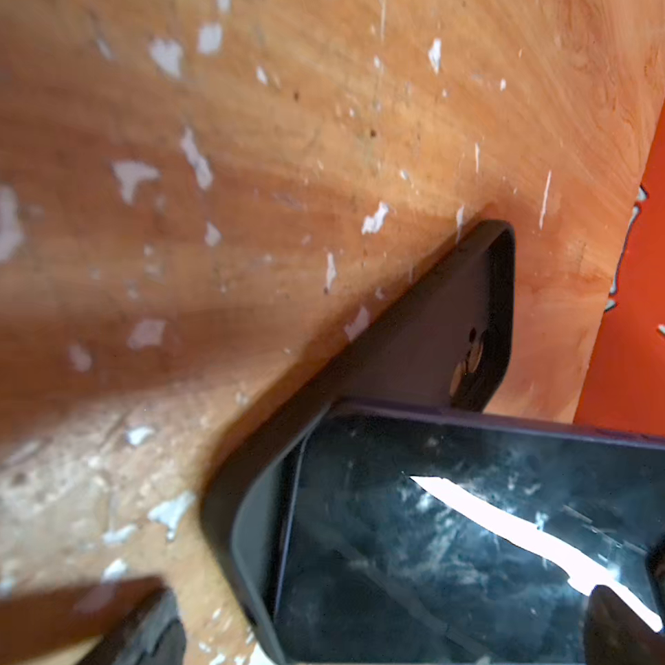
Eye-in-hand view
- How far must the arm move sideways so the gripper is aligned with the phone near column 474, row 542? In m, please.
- right: 0.028 meters
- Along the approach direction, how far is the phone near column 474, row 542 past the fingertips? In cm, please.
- 2.8 centimeters
